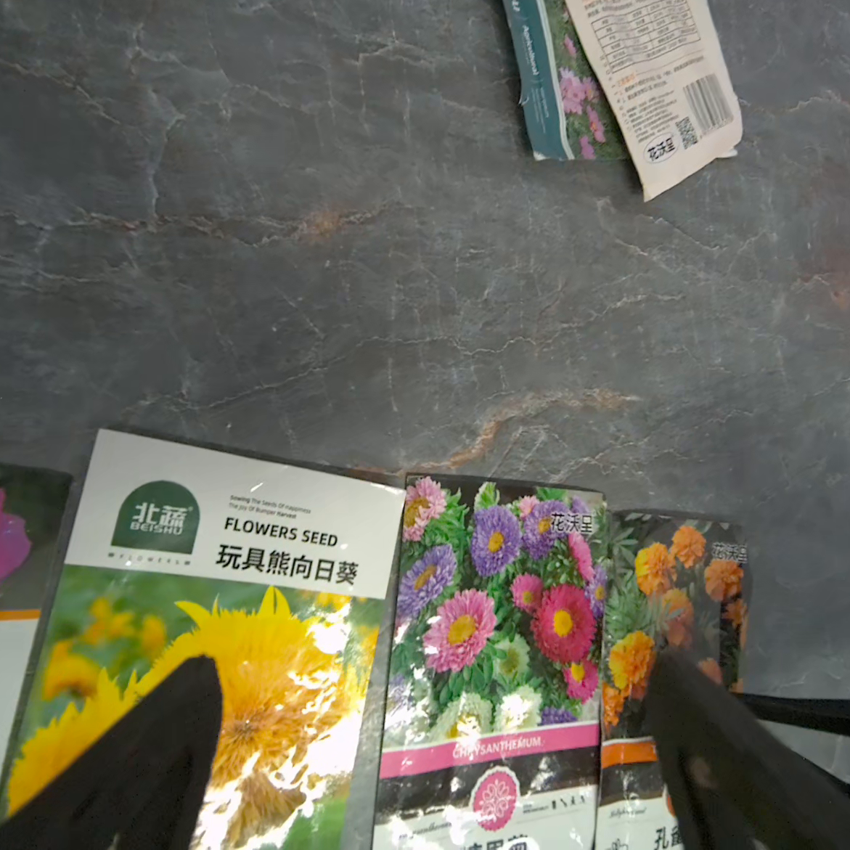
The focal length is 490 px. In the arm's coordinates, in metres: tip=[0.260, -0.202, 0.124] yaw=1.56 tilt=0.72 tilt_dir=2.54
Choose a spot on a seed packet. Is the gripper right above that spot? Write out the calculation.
Seed packet: at (488, 757)
Going straight down, the gripper lands at: (304, 575)
Offset right in the picture ≈ 0.084 m
Offset up in the picture ≈ -0.082 m
Picture right, in the arm's axes = (cos(yaw), sin(yaw)) = (cos(1.56), sin(1.56)) = (0.011, 1.000)
Picture up, in the arm's axes = (-sin(yaw), cos(yaw)) = (-1.000, 0.011)
Move = offset right · picture right + offset up · picture up = 0.084 · (0.011, 1.000) + (-0.082) · (-1.000, 0.011) = (0.083, 0.083) m
Goal = tip + move = (0.260, -0.202) + (0.083, 0.083) = (0.343, -0.119) m
Distance to move = √(0.083² + 0.083²) = 0.117 m
Lined up (within 0.02 m)? 0.117 ≥ 0.02, so no
